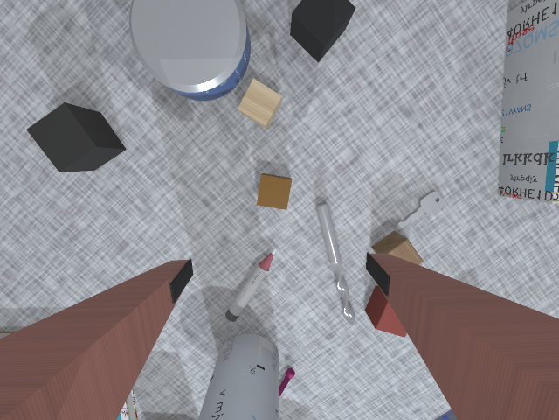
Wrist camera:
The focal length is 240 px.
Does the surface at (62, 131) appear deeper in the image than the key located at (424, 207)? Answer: nope
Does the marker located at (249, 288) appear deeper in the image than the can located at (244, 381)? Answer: yep
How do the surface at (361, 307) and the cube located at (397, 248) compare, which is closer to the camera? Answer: That would be the cube located at (397, 248).
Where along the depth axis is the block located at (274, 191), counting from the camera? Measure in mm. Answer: About 209 mm from the camera.
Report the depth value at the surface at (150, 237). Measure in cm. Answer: Depth: 24.0 cm.
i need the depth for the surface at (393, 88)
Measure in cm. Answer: The camera is 21.3 cm from the surface at (393, 88).
